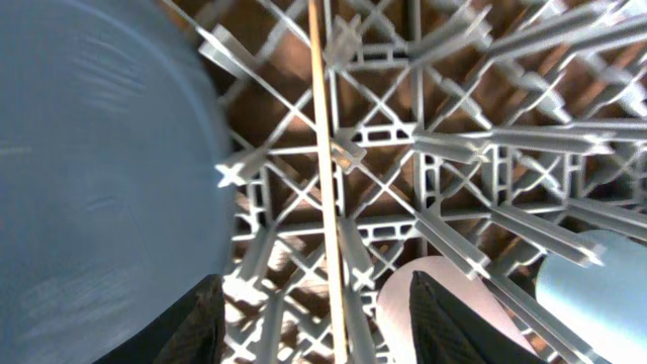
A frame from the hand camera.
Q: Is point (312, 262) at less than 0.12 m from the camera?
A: Nope.
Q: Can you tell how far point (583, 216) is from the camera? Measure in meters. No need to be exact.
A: About 0.22 m.
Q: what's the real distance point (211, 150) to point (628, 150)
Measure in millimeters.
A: About 266 mm.
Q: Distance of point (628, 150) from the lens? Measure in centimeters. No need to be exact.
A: About 22 cm.
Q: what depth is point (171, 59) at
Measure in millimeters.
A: About 122 mm.
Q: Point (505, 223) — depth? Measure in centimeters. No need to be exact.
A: About 21 cm.
